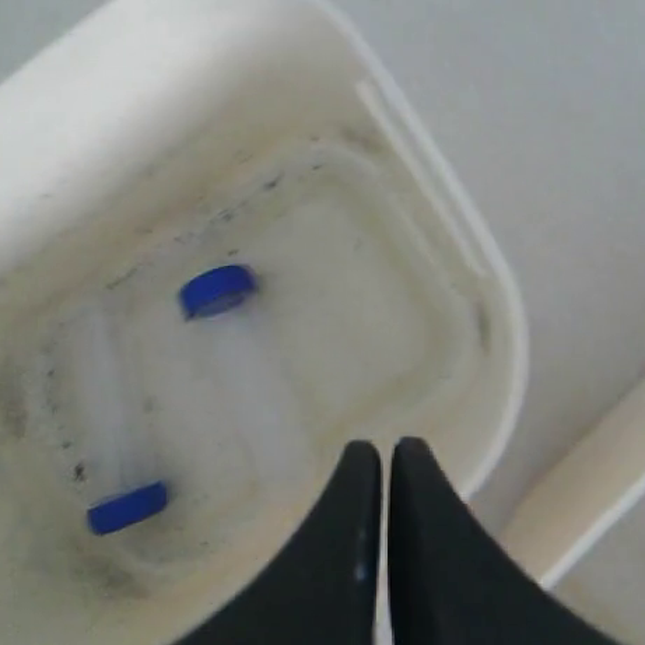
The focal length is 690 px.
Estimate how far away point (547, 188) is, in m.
0.32
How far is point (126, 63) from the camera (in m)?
0.25
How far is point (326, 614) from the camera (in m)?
0.07
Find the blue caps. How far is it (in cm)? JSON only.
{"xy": [129, 507], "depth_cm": 34.6}
